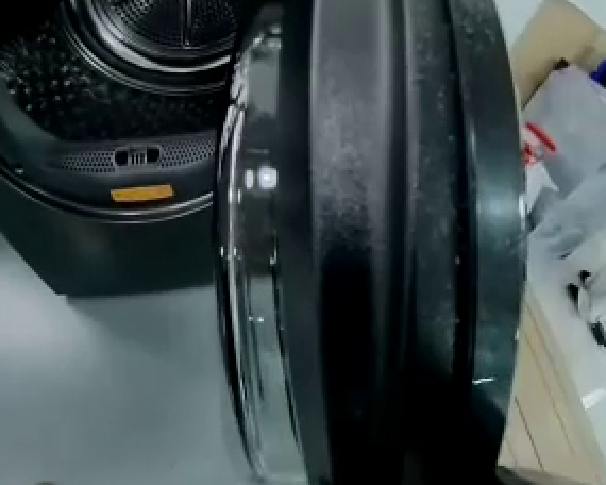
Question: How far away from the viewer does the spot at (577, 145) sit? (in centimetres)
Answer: The depth is 91.8 centimetres.

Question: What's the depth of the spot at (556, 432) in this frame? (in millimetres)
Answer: Maybe 692 millimetres.

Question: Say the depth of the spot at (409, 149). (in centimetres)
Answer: 6.8 centimetres from the camera.

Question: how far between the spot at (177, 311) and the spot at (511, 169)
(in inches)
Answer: It's about 30.9 inches.

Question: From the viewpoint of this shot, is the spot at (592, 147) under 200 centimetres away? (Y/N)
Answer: Y

